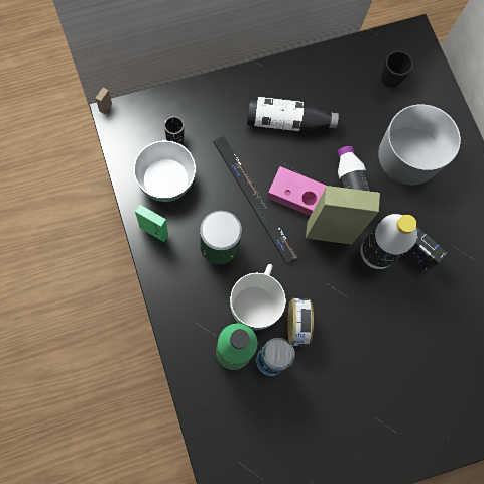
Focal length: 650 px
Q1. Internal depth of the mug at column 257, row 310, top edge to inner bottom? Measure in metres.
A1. About 0.08 m

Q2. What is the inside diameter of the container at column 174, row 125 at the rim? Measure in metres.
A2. About 0.03 m

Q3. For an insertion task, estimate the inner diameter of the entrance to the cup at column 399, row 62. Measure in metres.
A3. About 0.05 m

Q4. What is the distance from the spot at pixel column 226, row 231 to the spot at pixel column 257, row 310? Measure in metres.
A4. About 0.17 m

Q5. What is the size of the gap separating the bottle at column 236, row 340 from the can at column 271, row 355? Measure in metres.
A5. About 0.01 m

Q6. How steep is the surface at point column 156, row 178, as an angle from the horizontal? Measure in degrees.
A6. About 0 degrees

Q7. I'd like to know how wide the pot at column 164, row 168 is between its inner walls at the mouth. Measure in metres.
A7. About 0.11 m

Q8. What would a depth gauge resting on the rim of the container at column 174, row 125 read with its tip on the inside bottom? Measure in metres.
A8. About 0.05 m

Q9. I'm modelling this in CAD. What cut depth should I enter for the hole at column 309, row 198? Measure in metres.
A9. About 0.03 m

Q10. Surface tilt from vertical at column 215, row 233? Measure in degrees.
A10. About 90 degrees

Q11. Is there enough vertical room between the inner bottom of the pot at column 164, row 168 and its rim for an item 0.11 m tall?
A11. No

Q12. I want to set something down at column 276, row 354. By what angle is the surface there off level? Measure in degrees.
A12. About 0 degrees

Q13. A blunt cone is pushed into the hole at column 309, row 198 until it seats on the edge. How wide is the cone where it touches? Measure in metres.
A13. About 0.03 m

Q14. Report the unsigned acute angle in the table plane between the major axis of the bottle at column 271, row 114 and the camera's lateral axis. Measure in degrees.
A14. About 6 degrees

